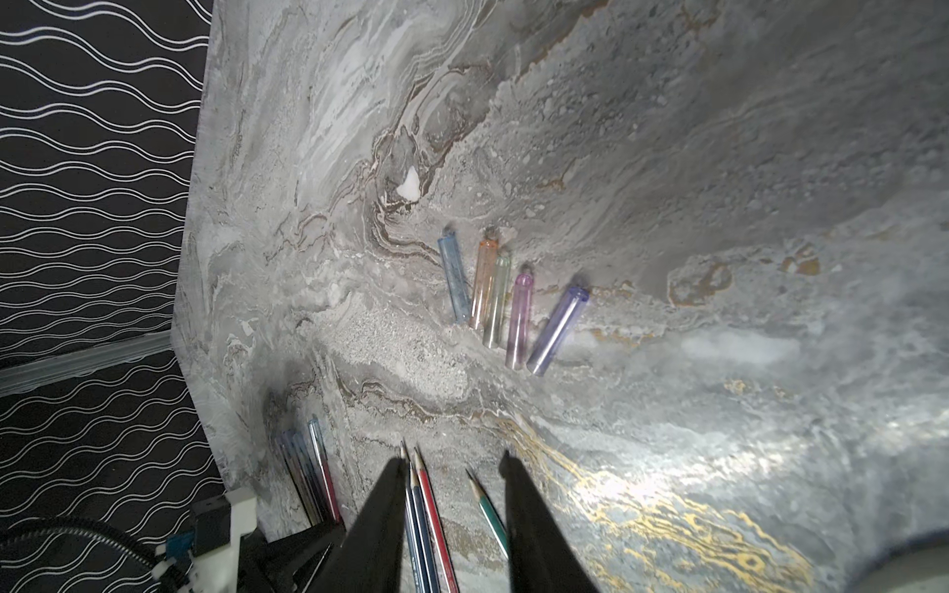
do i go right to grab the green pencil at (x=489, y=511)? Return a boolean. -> true
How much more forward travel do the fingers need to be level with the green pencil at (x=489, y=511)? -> 7.2 cm
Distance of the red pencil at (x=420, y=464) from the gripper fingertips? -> 17.9 cm
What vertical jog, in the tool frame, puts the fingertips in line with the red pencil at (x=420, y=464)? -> down by 13.8 cm
